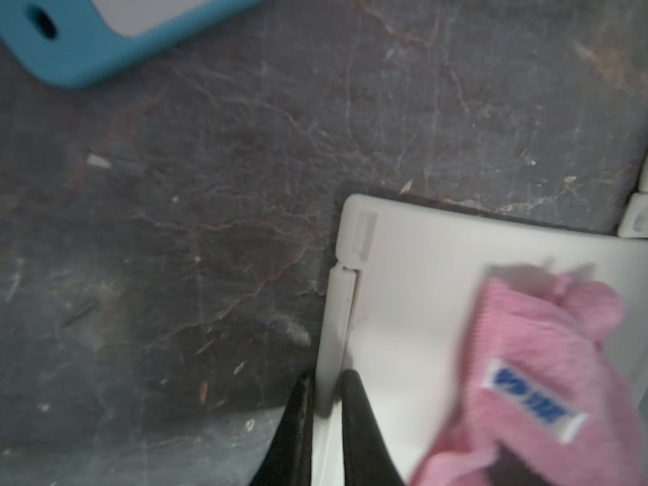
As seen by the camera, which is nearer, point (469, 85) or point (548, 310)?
point (469, 85)

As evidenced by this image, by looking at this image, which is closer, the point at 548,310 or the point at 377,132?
the point at 377,132

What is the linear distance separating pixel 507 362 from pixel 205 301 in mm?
113

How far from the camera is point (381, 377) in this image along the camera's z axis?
105 mm

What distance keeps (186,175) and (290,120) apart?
2.7 cm

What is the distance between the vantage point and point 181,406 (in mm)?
78

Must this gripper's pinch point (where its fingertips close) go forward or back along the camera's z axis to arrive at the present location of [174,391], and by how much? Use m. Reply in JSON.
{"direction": "back", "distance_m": 0.020}

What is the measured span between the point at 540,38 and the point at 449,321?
0.090m

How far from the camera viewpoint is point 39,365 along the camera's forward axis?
6.4cm

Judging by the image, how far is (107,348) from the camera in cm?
6.8

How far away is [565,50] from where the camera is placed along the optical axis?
82mm

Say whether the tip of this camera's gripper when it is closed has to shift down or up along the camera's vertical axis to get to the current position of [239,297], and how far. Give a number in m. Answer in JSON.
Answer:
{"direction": "up", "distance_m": 0.035}

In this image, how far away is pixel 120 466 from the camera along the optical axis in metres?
0.078

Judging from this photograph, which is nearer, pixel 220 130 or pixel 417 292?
pixel 220 130

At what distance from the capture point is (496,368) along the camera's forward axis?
0.109 meters

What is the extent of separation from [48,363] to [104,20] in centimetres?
7.2

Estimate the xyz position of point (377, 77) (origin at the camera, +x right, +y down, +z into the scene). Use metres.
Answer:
(0.014, -0.039, 0.068)

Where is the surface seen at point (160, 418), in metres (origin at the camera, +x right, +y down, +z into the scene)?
(-0.046, 0.046, 0.077)

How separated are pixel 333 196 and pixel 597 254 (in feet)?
0.416

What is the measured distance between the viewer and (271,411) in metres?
0.088

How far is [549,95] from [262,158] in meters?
0.092

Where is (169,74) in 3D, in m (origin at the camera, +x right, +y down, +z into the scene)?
(-0.032, -0.033, 0.055)

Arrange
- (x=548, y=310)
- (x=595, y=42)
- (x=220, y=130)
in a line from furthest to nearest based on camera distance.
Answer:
(x=548, y=310), (x=595, y=42), (x=220, y=130)

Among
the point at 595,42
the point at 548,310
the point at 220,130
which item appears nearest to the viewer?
the point at 220,130

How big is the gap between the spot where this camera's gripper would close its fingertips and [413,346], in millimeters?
38

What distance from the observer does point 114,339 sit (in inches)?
2.66

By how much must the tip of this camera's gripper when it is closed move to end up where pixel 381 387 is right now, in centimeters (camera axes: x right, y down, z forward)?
(2.3, 0.4, 1.0)
